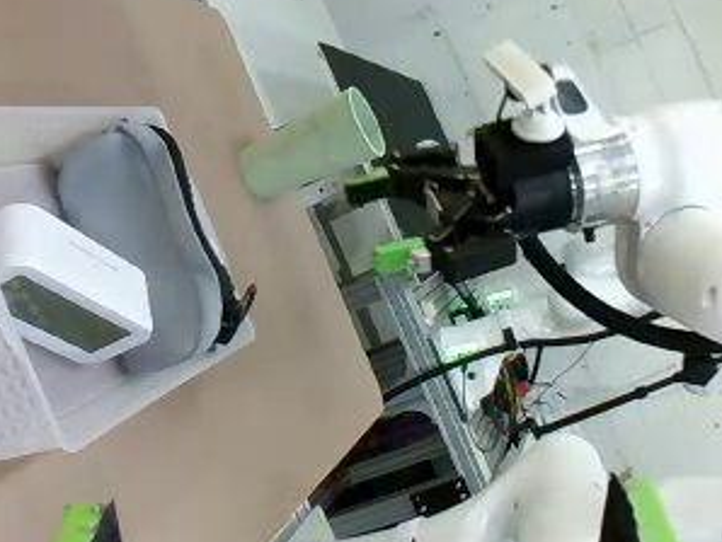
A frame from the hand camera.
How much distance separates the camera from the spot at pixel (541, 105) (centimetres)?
63.1 cm
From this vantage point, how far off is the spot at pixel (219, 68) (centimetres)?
107.6 cm
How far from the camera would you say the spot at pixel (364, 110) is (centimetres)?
101.3 cm
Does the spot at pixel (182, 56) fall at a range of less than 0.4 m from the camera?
No
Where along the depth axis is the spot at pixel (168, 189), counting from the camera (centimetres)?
64.3 cm
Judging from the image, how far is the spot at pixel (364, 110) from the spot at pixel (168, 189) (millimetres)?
418 mm
